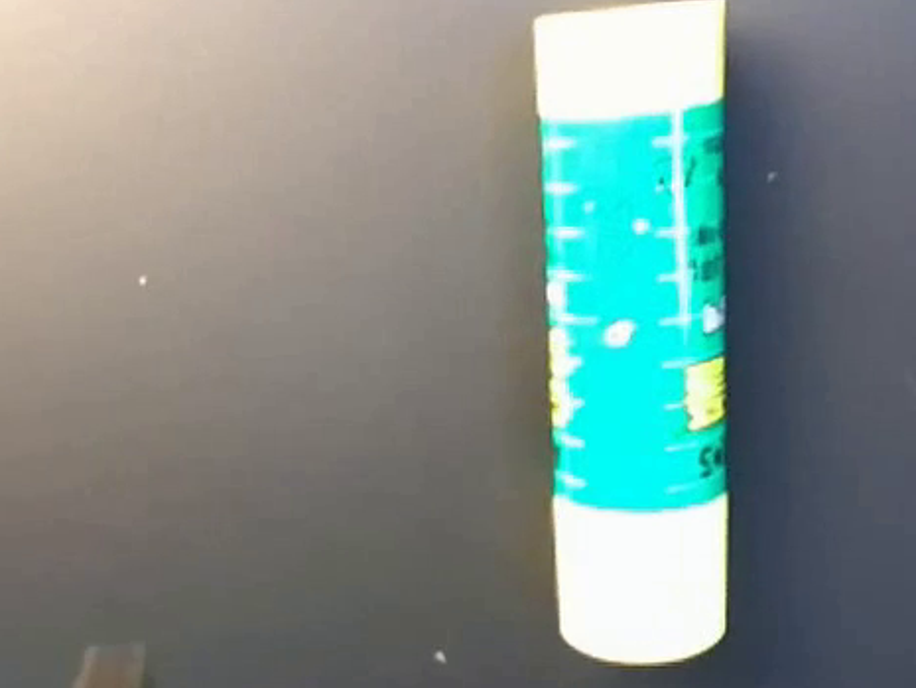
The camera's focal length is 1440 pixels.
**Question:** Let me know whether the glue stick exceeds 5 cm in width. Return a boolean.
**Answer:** false

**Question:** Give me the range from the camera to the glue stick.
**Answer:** approximately 24.2 cm

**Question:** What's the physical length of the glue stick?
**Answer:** approximately 11.6 cm

